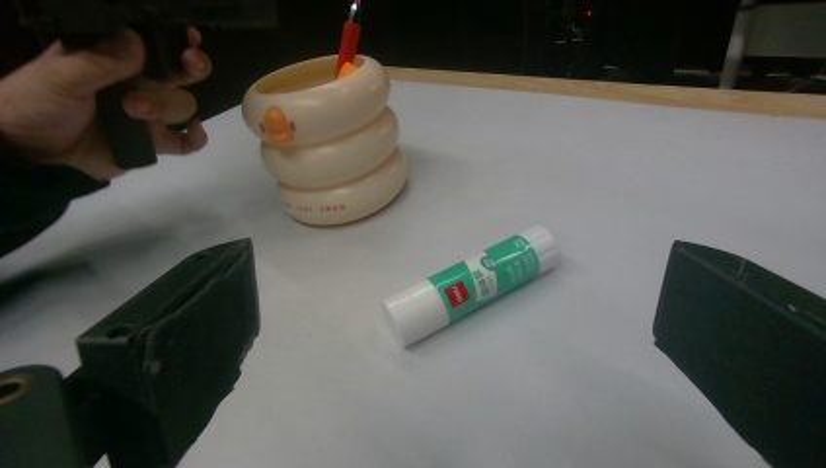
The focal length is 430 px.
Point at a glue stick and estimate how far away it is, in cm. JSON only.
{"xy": [425, 307], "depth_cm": 20.3}
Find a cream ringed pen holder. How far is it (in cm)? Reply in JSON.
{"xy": [320, 117], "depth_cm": 25.6}
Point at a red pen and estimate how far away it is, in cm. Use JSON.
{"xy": [351, 32], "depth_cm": 29.3}
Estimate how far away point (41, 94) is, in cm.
22.8
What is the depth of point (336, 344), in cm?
22.3
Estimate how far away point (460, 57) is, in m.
1.568
